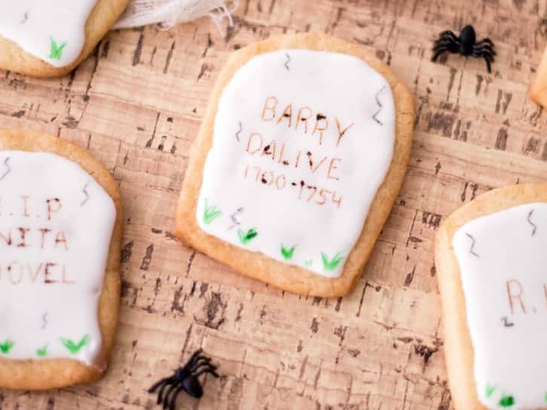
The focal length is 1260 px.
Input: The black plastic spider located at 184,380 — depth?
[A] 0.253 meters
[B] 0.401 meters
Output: [B]
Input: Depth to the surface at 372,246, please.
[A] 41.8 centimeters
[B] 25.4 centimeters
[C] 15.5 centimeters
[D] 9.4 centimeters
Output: [A]
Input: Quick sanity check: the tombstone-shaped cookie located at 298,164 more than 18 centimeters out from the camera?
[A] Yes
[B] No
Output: [A]
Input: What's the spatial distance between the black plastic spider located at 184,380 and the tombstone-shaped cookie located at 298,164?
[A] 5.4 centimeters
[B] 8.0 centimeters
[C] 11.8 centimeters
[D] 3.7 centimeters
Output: [B]
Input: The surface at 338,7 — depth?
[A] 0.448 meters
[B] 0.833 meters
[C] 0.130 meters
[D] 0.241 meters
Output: [A]
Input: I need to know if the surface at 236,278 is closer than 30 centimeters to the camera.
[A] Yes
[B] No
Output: [B]
